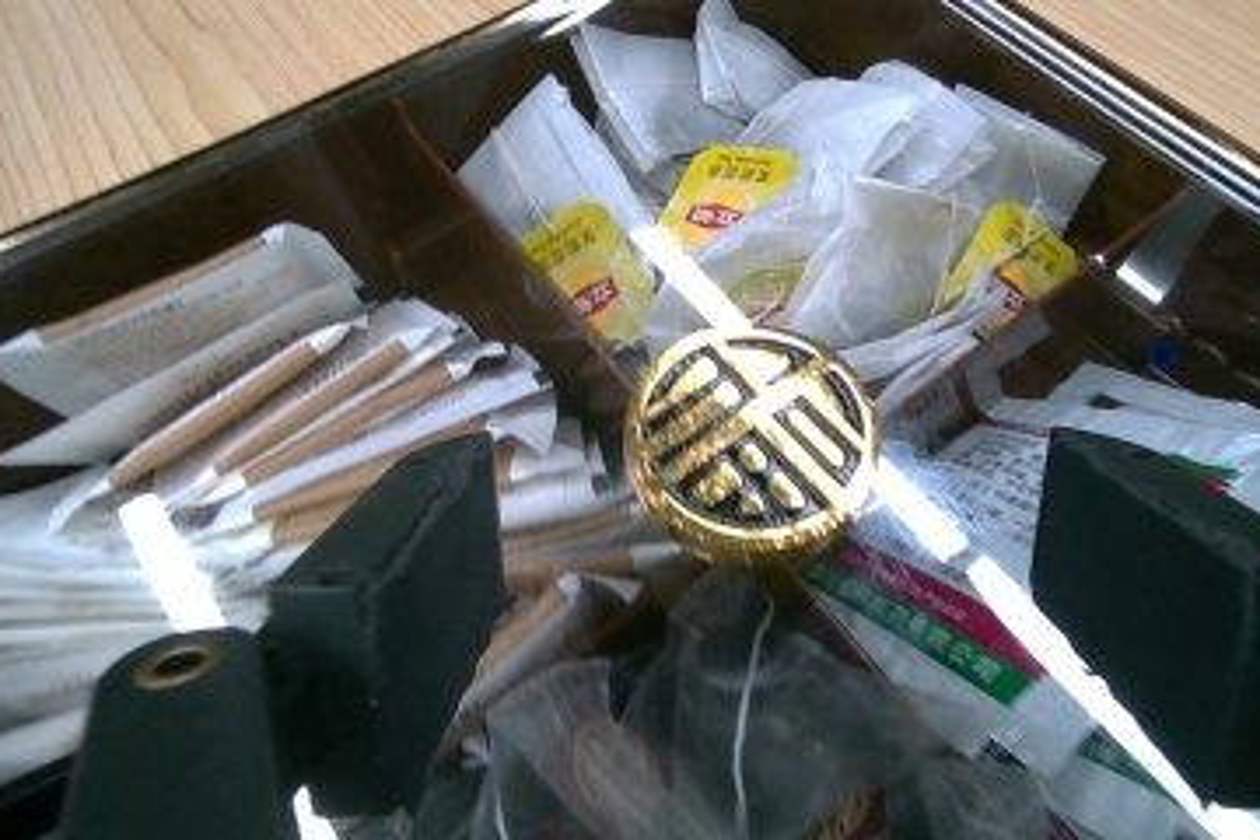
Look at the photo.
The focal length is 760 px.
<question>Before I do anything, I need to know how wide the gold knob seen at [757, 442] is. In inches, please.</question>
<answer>Around 1.2 inches</answer>
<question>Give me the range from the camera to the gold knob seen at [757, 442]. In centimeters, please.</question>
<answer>Around 9.5 centimeters</answer>
